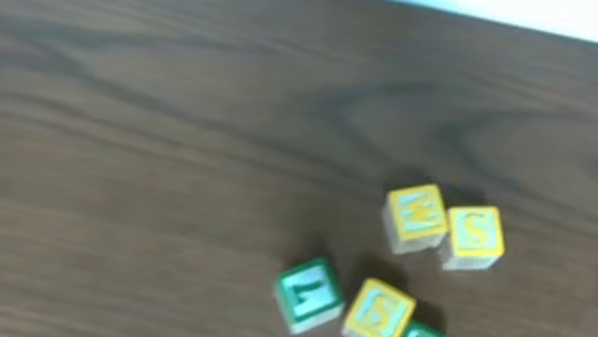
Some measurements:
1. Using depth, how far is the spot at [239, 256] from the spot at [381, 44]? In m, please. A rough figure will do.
Just about 0.18 metres.
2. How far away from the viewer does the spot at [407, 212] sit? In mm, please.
The depth is 356 millimetres.
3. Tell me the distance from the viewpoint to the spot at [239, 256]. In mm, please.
It's 376 millimetres away.
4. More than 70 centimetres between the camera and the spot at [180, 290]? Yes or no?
No
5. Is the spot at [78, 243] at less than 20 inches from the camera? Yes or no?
Yes
